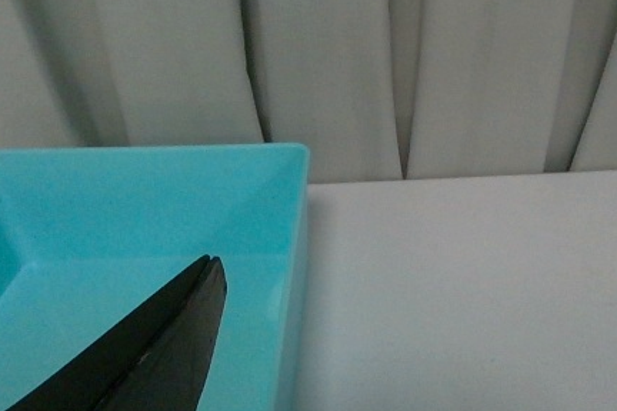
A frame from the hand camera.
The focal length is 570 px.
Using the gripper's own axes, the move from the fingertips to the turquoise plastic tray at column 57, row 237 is 0.269 meters left, 0.218 meters down and 0.266 meters forward.
